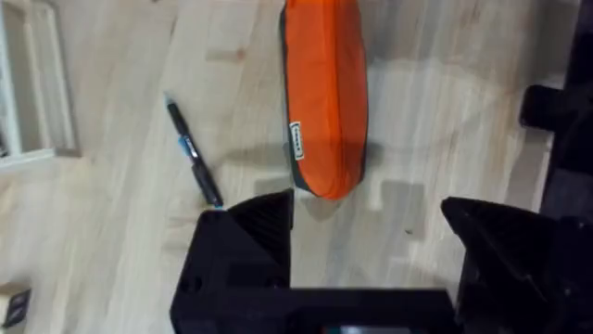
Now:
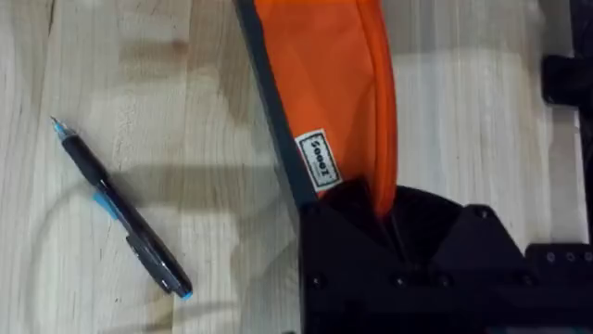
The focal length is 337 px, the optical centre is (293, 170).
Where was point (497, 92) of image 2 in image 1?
[475, 110]
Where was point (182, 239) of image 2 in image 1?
[222, 175]
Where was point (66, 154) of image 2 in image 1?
[167, 113]
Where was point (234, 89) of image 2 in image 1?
[270, 85]
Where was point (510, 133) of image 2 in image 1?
[480, 144]
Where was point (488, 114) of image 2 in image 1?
[463, 126]
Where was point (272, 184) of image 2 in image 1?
[284, 151]
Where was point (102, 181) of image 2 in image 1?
[184, 132]
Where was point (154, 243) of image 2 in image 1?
[206, 173]
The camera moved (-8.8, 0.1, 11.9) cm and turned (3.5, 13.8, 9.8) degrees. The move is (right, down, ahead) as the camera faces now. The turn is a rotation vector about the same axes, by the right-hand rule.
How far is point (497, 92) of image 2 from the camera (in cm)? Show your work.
In image 1: (475, 110)
Lens distortion: small
With the camera's turn undone = (475, 110) rotated by (-3.5, -13.8, -9.8) degrees = (370, 115)
Shift in x = 370 - 497 = -127 px
Pixels from centre = 370 - 293 = 77 px
Depth = (focal length * move right - pixels from centre * move ahead) / shift = (337 * (-8.8) - 77 * 11.9) / (-127) = (-2965.6 - 916.3) / (-127) = -3881.9 / (-127) = 30.6 cm
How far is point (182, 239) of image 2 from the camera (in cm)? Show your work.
In image 1: (222, 175)
Lens distortion: small
With the camera's turn undone = (222, 175) rotated by (-3.5, -13.8, -9.8) degrees = (135, 217)
Shift in x = 135 - 182 = -47 px
Pixels from centre = 135 - 293 = -158 px
Depth = (focal length * move right - pixels from centre * move ahead) / shift = (337 * (-8.8) - (-158) * 11.9) / (-47) = (-2965.6 - (-1880.2)) / (-47) = -1085.4 / (-47) = 23.1 cm
